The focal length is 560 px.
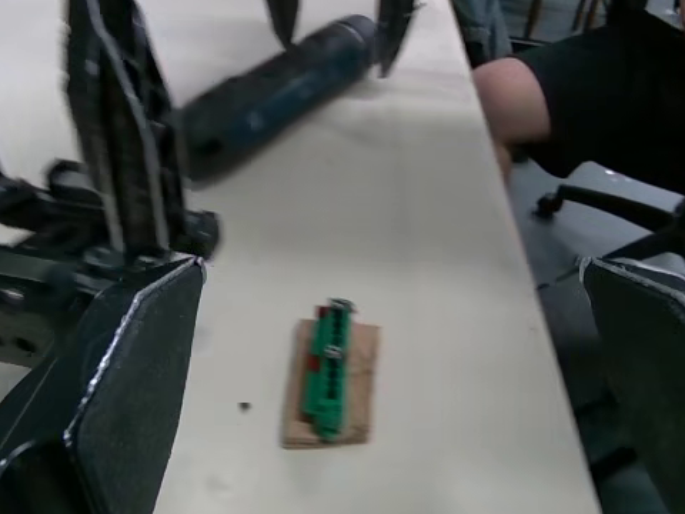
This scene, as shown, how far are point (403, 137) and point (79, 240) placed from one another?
0.20m

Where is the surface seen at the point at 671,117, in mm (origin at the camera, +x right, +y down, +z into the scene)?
(493, -208, 827)

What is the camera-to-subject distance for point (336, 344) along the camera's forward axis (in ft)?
0.63

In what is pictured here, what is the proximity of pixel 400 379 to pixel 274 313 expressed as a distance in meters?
0.06

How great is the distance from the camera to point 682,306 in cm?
7.4

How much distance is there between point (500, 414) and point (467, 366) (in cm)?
2.1

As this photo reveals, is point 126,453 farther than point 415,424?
No

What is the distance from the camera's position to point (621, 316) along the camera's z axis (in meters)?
0.09

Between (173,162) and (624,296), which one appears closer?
(624,296)

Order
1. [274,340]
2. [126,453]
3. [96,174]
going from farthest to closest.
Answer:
[274,340], [96,174], [126,453]

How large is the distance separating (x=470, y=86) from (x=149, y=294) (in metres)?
0.33

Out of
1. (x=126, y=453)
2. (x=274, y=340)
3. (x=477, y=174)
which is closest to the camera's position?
(x=126, y=453)

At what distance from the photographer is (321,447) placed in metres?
0.18

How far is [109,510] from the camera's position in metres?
0.07

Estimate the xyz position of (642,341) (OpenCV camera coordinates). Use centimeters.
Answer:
(4.4, 1.2, 8.1)

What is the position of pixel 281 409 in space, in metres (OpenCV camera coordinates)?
(-0.020, 0.051, 0.190)

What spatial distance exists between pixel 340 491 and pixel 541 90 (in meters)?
0.81

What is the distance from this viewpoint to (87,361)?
66 mm

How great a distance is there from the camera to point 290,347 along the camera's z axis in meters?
0.21

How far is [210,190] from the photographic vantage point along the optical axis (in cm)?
28.0

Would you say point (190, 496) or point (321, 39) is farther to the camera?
point (321, 39)

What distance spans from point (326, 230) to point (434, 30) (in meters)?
0.26

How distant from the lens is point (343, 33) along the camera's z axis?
337mm
